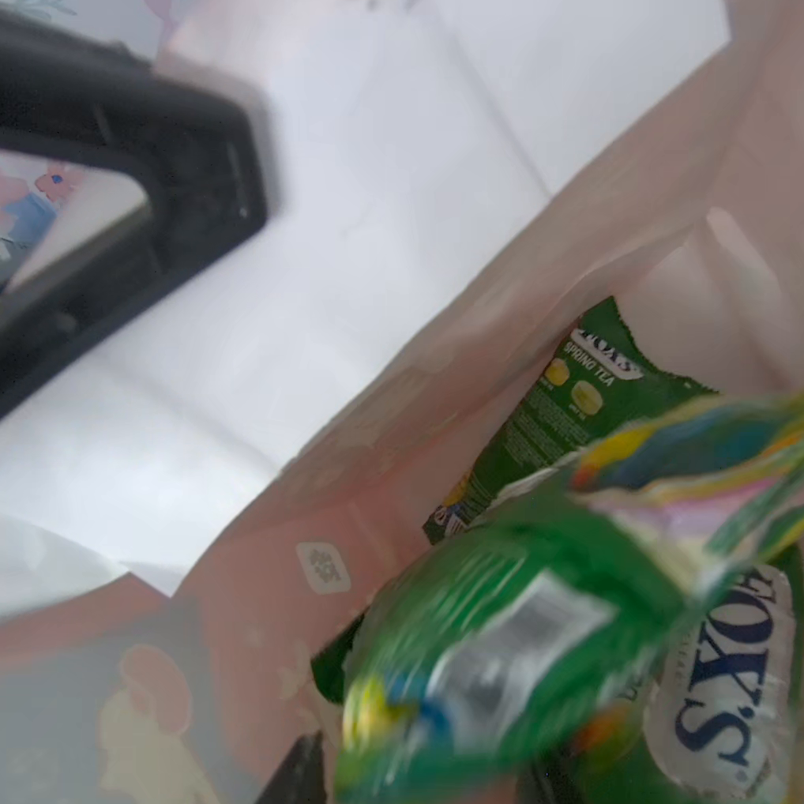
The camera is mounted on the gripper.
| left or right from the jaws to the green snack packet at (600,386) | right |
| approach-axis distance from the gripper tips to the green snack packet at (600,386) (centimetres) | 13.5 |
